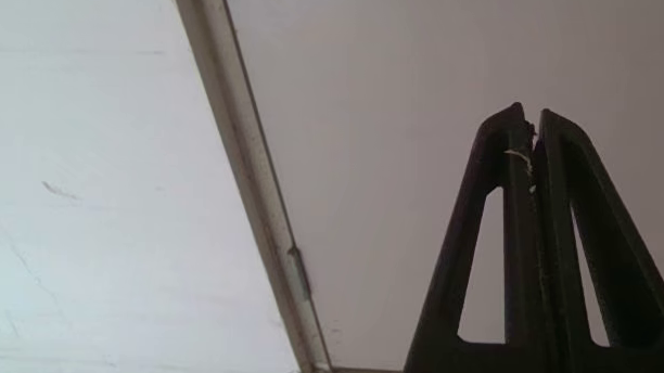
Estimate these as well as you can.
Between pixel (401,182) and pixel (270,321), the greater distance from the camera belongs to pixel (270,321).
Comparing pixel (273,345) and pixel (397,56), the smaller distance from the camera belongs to pixel (397,56).
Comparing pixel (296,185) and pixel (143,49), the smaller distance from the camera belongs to pixel (143,49).
